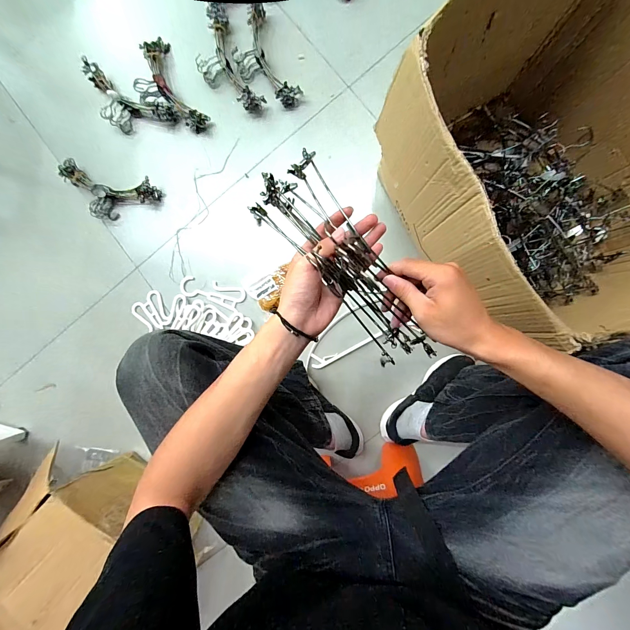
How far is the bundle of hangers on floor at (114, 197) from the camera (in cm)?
85.0
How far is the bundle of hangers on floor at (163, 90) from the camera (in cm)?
82.8
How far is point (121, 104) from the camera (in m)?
0.83
